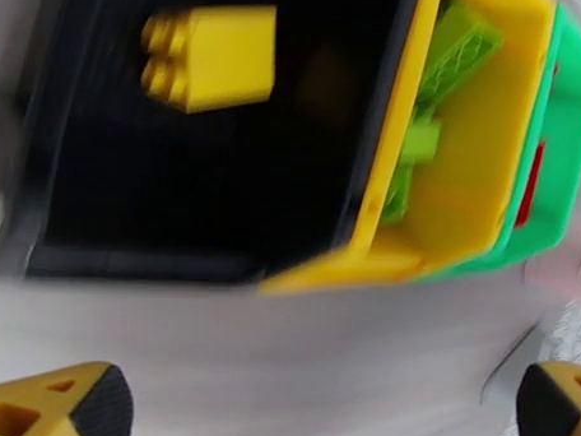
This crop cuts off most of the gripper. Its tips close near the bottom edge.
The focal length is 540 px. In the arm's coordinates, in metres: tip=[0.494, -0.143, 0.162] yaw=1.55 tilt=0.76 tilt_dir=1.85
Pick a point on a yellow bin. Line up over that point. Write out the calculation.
Yellow bin: at (461, 193)
Spot straight below the gripper: (71, 204)
Offset right in the image ≈ 0.192 m
Offset up in the image ≈ -0.031 m (as if seen from straight overhead; perspective puts the point's pixel above the landing spot)
Image right, in the arm's axes = (cos(yaw), sin(yaw)) = (cos(1.55), sin(1.55)) = (0.021, 1.000)
Image up, in the arm's axes = (-sin(yaw), cos(yaw)) = (-1.000, 0.021)
Move = offset right × image right + offset up × image up = 0.192 × (0.021, 1.000) + (-0.031) × (-1.000, 0.021) = (0.035, 0.191) m
New position = tip + move = (0.494, -0.143) + (0.035, 0.191) = (0.529, 0.048) m
Length of the move = √(0.035² + 0.191²) = 0.194 m
Lined up before moving (within 0.02 m)? 0.194 ≥ 0.02, so no
